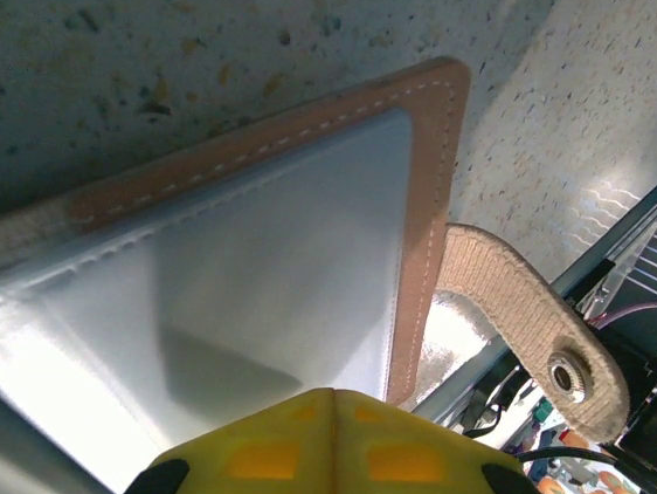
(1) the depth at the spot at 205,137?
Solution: Approx. 0.063 metres
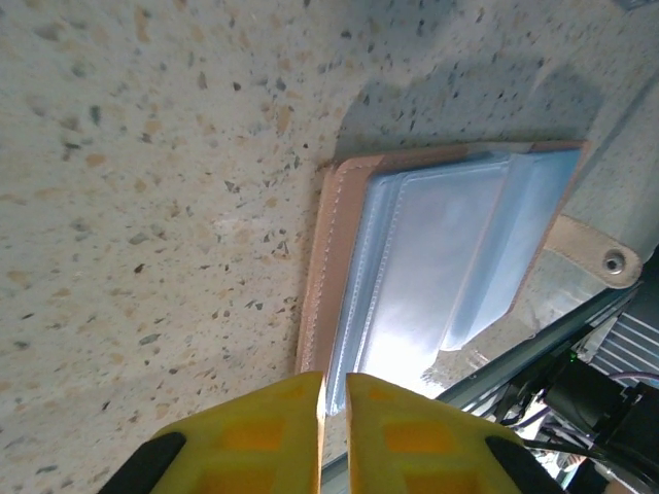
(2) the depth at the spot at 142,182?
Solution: Approx. 0.076 metres
